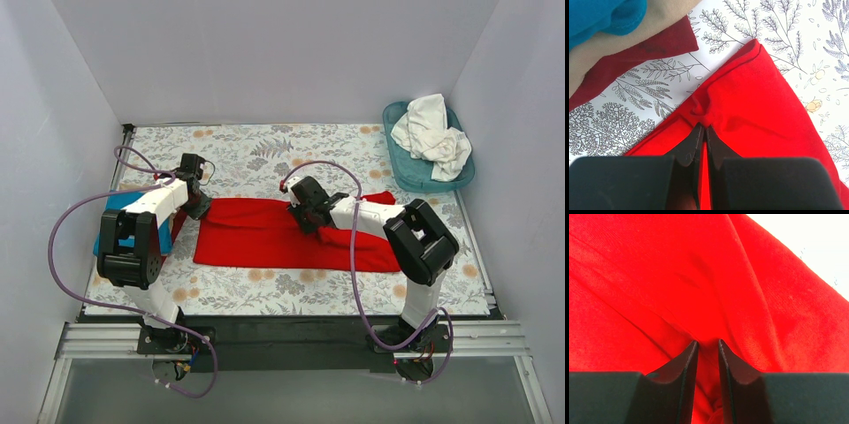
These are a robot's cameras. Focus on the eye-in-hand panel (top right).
**Is the turquoise t-shirt seen at x=595, y=15 inside 6 centimetres of the manipulator's finger tips?
[A] No [B] Yes**
[A]

